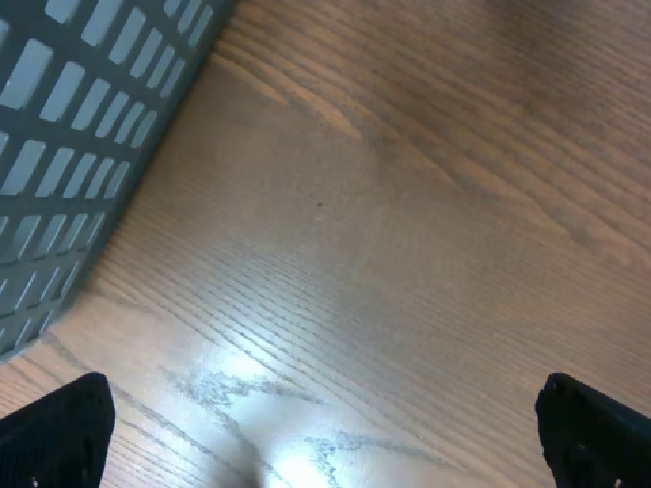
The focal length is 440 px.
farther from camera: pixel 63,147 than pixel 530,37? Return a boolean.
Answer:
false
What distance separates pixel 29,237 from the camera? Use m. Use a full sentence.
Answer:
In this image, the depth of pixel 29,237 is roughly 0.213 m.
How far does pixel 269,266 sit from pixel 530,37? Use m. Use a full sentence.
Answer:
From pixel 530,37 to pixel 269,266 it is 0.246 m.
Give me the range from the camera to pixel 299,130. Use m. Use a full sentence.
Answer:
The distance from the camera to pixel 299,130 comes out to 0.319 m.
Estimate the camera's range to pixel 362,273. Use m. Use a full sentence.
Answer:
In this image, the depth of pixel 362,273 is roughly 0.319 m.
